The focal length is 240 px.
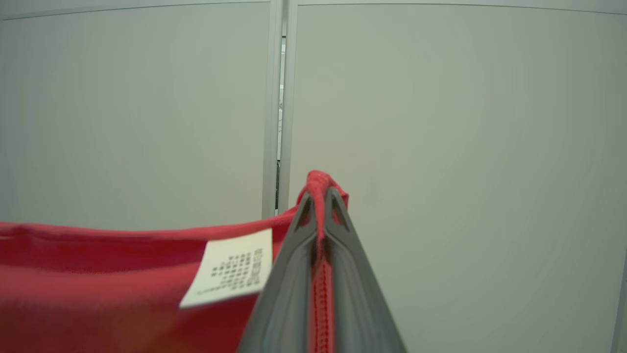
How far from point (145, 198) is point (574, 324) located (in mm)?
1302

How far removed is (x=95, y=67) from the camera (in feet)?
2.462

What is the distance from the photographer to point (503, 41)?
0.646 meters

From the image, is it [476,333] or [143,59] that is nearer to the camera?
[476,333]

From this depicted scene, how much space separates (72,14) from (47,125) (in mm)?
385

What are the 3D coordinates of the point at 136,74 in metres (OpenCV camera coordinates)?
(-0.555, -0.319, 0.737)

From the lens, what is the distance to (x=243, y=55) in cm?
70.9

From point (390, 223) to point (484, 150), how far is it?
0.326m

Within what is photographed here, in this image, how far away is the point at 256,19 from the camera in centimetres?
70.7

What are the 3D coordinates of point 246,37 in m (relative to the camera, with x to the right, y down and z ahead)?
(-0.200, -0.414, 0.709)

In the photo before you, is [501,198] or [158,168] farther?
[158,168]

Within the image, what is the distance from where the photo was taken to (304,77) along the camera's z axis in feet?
2.300

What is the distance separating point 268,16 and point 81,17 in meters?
0.649

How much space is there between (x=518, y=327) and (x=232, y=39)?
1.166 meters

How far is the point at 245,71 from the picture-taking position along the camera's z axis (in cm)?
70.9

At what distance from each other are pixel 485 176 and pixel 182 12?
3.335 ft

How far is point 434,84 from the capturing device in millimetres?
666

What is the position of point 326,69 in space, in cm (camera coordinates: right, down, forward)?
(3.8, -30.9, 69.5)

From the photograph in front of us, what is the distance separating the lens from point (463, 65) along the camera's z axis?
657mm

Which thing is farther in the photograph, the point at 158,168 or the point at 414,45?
the point at 158,168

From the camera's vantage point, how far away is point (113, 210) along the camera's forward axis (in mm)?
741
